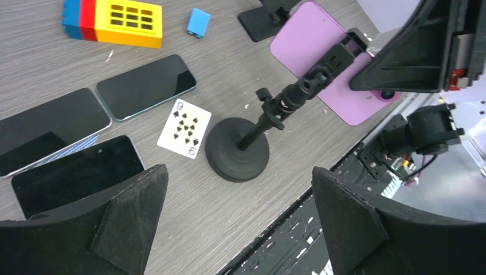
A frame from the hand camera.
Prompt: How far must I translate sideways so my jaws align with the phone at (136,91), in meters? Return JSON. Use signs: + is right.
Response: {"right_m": -0.16}

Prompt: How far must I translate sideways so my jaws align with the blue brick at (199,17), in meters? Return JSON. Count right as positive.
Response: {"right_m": -0.07}

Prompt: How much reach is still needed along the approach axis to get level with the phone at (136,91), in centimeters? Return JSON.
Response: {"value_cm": 22}

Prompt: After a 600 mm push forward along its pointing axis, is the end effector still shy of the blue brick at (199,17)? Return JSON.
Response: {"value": false}

